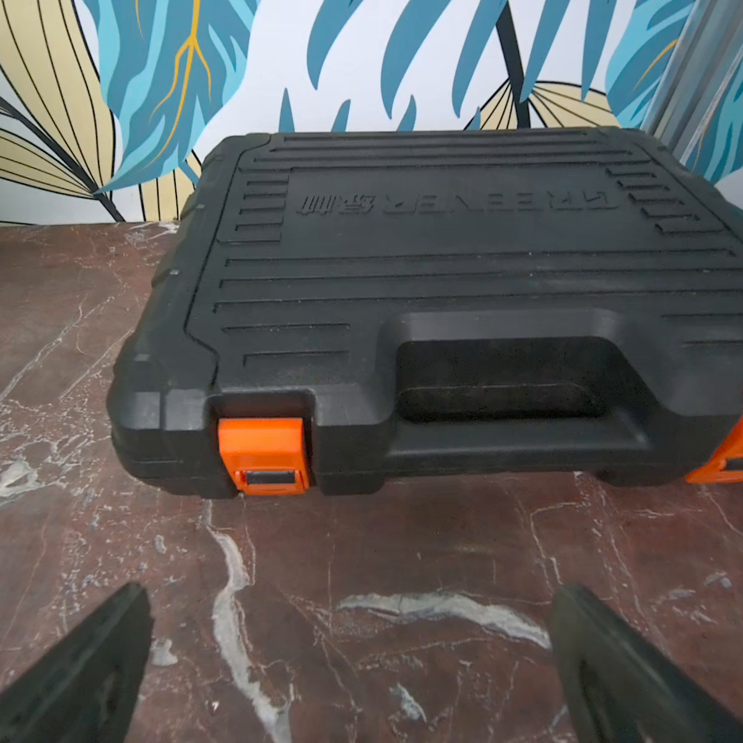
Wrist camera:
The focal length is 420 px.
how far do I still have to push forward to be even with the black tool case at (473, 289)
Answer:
~0.148m
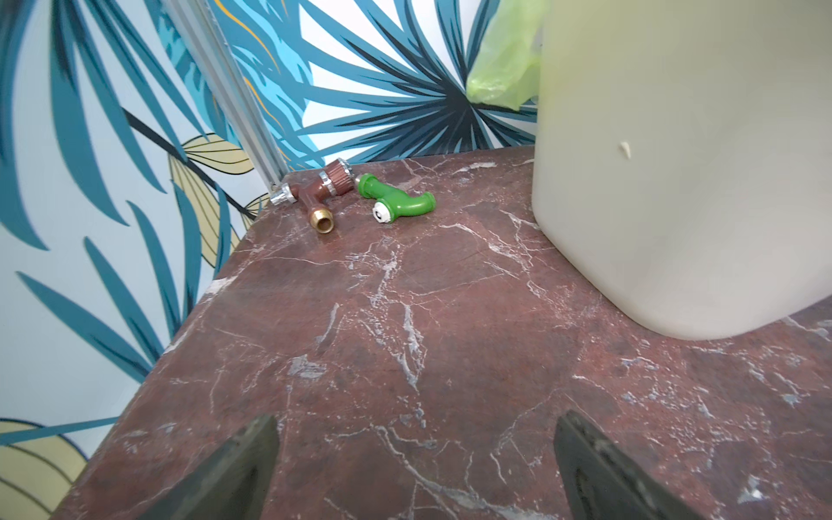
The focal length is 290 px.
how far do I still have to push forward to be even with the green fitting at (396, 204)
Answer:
~0.247m
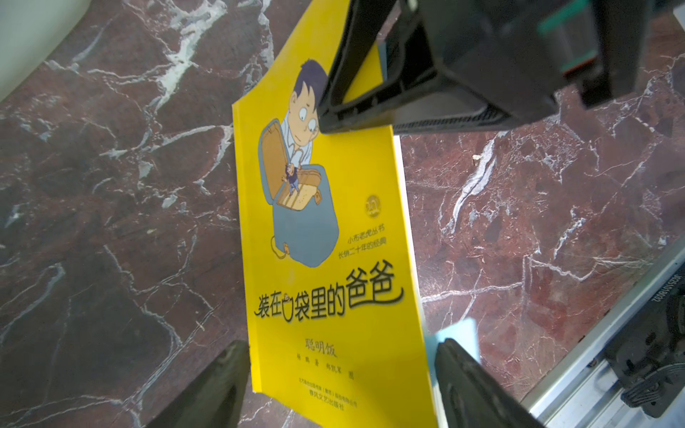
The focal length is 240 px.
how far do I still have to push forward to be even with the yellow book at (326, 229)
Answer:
~0.045m
